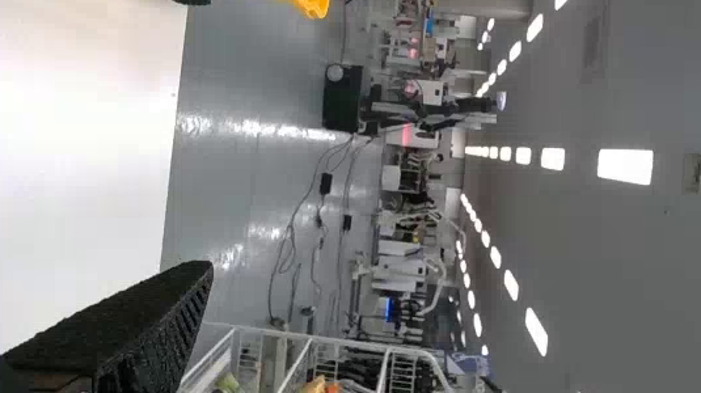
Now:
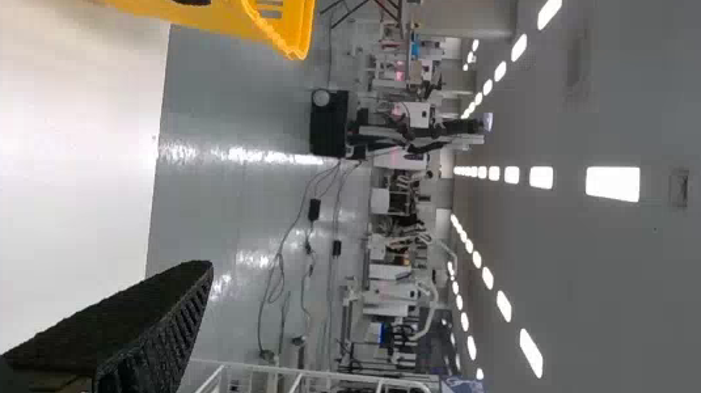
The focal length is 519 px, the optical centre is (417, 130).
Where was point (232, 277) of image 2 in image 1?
[244, 246]
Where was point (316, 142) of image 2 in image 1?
[329, 117]
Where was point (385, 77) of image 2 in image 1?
[399, 54]
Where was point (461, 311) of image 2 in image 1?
[469, 289]
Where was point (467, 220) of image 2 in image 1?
[477, 200]
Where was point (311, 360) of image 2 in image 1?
[319, 331]
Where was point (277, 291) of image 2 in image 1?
[287, 262]
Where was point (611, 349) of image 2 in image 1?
[616, 329]
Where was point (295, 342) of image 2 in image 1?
[305, 312]
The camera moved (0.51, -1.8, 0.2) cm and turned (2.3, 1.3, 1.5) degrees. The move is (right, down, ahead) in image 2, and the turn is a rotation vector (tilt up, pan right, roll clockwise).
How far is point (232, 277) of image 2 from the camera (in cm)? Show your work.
Same point in image 1: (244, 246)
Lens distortion: small
Corrected for the turn = (244, 246) rotated by (-2.3, -1.3, -1.5) degrees = (232, 274)
Disparity in y = 274 - 277 = -3 px, too small to triangulate
Depth by eye ≈ 289.1 cm
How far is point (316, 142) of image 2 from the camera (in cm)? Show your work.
Same point in image 1: (329, 117)
Lens distortion: small
Corrected for the turn = (329, 117) rotated by (-2.3, -1.3, -1.5) degrees = (317, 140)
Disparity in y = 140 - 142 = -2 px, too small to triangulate
Depth by eye ≈ 453.3 cm
